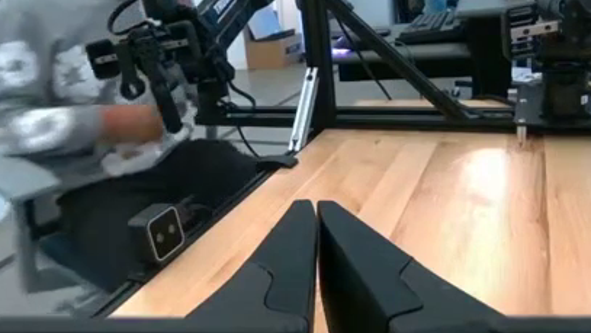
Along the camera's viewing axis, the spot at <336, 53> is 1.093 m out.
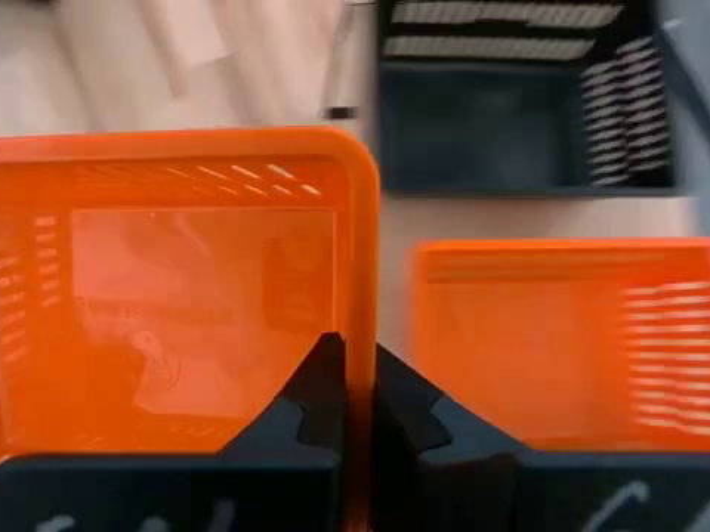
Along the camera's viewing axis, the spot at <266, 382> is 0.163 m out.
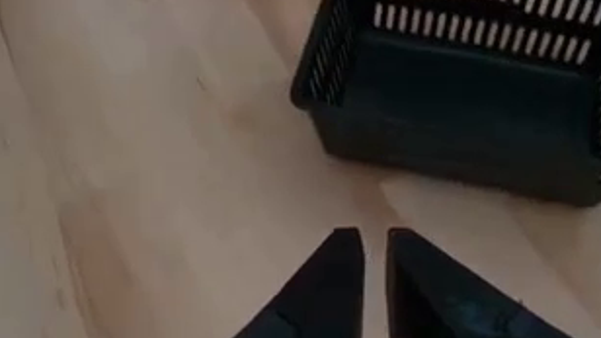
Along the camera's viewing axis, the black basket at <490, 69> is 0.340 m out.
